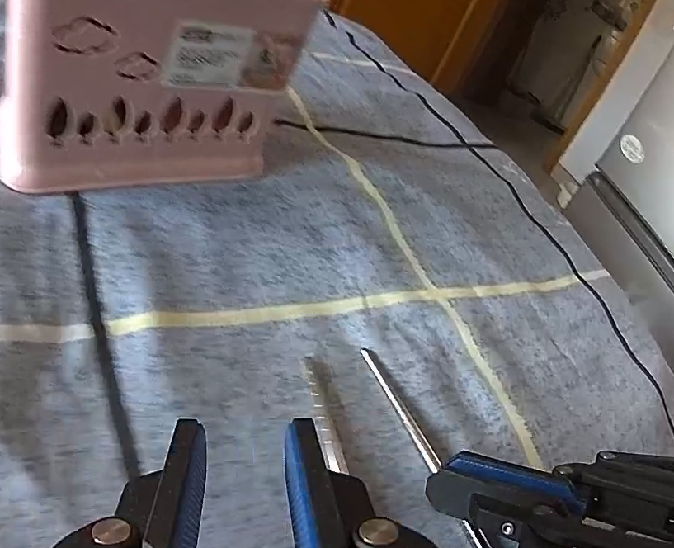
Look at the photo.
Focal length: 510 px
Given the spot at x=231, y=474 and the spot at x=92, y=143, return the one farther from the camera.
The spot at x=92, y=143
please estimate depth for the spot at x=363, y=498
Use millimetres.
Roughly 90 mm
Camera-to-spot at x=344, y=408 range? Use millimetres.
Roughly 195 mm
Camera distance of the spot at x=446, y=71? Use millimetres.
Roughly 1833 mm
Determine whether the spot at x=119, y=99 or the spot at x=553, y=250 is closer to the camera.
The spot at x=119, y=99
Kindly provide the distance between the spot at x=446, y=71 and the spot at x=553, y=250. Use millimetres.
Roughly 1674 mm
